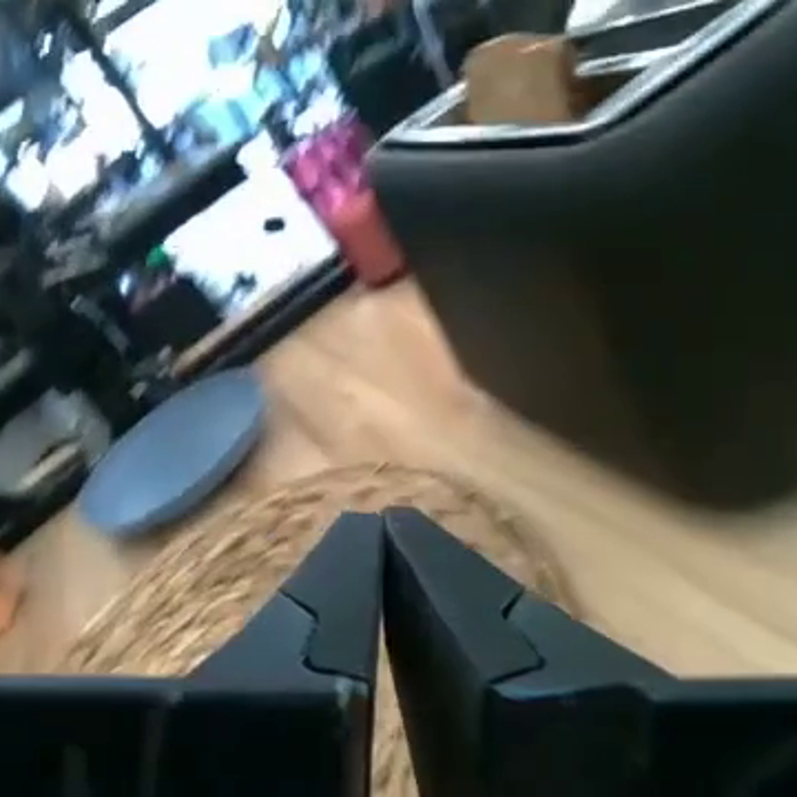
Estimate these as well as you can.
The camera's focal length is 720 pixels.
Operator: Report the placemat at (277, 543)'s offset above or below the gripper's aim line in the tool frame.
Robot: 19.0 centimetres down
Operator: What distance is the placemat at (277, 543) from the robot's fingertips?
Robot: about 36.2 centimetres
